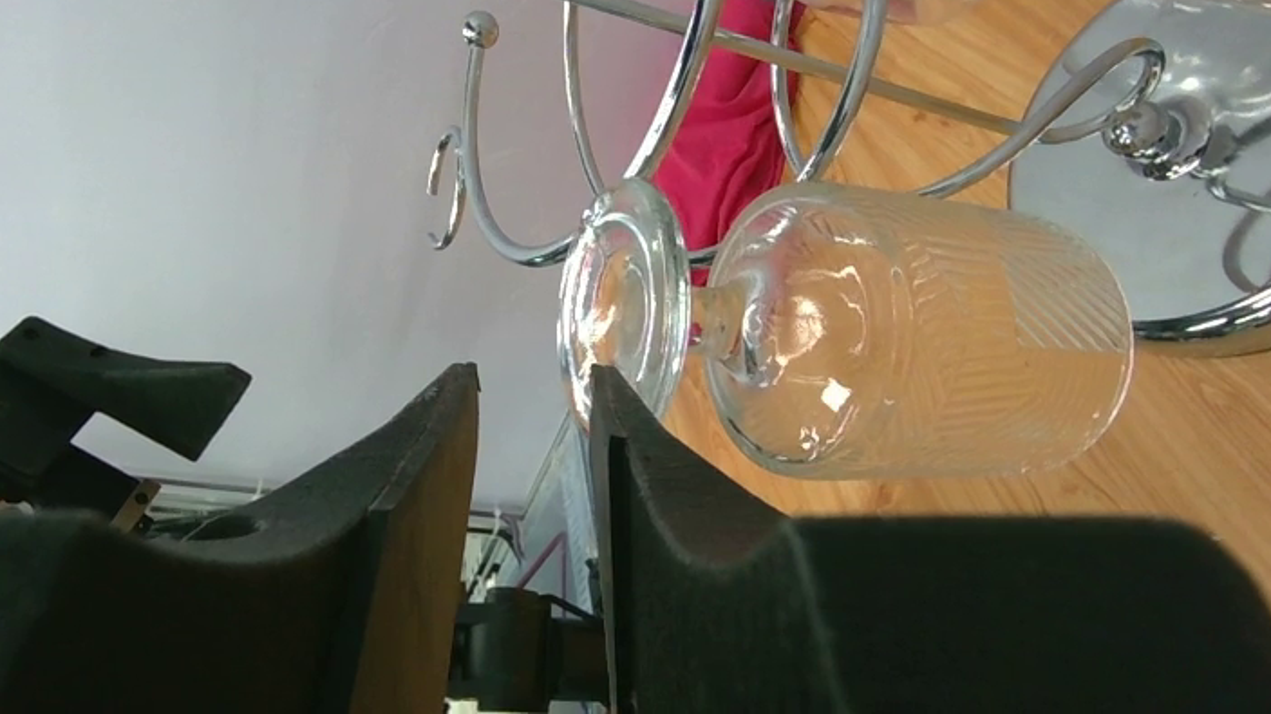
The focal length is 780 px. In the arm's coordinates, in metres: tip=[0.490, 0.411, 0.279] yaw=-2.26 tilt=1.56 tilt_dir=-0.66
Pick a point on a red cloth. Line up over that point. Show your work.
Red cloth: at (722, 163)
Spot straight below the gripper: (758, 426)
Error right in the image ≈ -0.198 m
Error up in the image ≈ 0.342 m
Image right, in the arm's axes = (cos(yaw), sin(yaw)) = (cos(-2.26), sin(-2.26)) = (-0.636, -0.772)
Image up, in the arm's axes = (-sin(yaw), cos(yaw)) = (0.772, -0.636)
Move = error right * image right + error up * image up = -0.198 * (-0.636, -0.772) + 0.342 * (0.772, -0.636) = (0.390, -0.065) m
Goal = tip + move = (0.490, 0.411) + (0.390, -0.065) = (0.880, 0.346) m
Length of the move = sqrt(0.390^2 + (-0.065)^2) = 0.395 m
Lined up before the move (within 0.02 m)? 0.395 >= 0.02, so no
